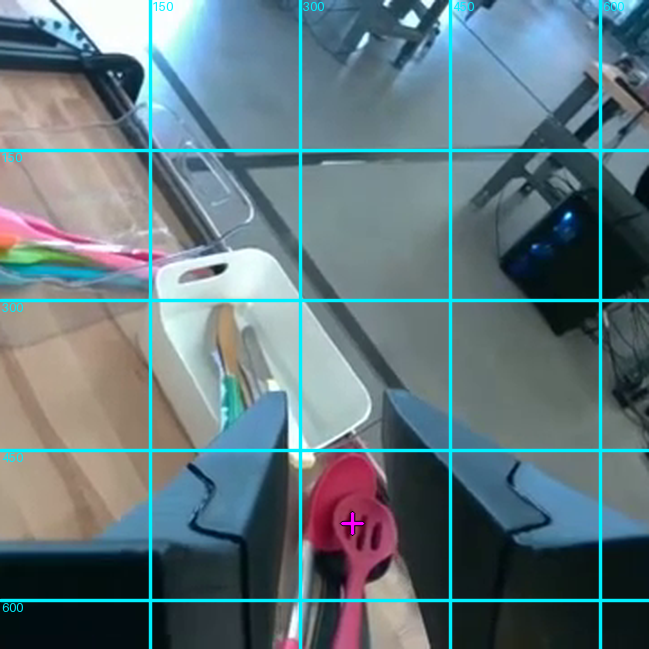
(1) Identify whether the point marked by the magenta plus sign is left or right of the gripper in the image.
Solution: The point marked by the magenta plus sign? right.
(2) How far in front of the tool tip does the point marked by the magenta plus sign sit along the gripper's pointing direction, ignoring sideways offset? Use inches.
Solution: Still 11.3 in.
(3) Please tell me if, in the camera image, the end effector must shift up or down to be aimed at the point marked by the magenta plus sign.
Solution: Down in the wrist-cam view.
